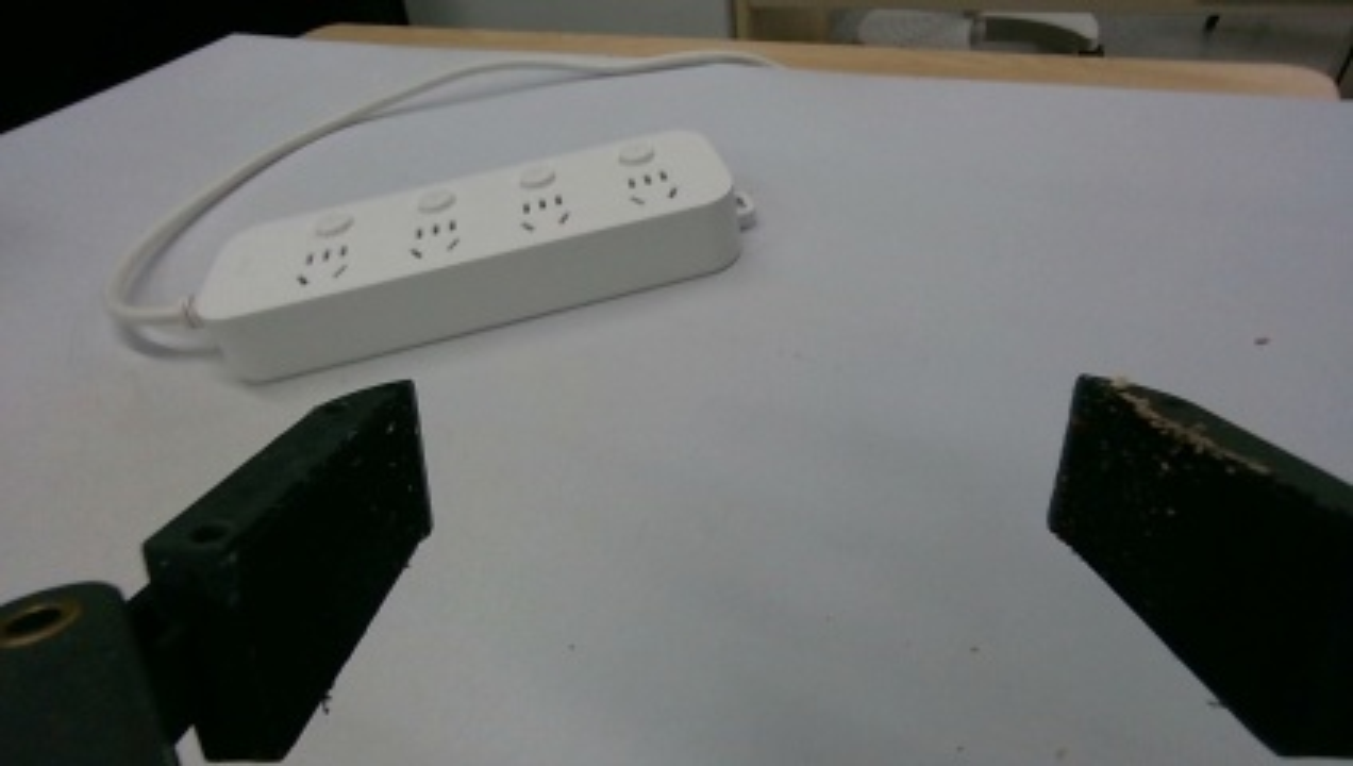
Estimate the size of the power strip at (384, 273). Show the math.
Actual size ~ 19.5 cm
Edge pixels: (196, 318), (730, 193)
Size in the image = sqrt((730 - 196)**2 + (318 - 193)**2) = 548 px
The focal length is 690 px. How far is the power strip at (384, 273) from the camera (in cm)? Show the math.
Distance = focal length * actual size / size in the image = 690 * 19.5 / 548 = 24.6 cm
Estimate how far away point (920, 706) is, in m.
0.149
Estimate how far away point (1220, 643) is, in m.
0.072
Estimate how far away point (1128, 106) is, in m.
0.335
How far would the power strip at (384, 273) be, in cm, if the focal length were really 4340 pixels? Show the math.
Distance = focal length * actual size / size in the image = 4340 * 19.5 / 548 = 154.4 cm
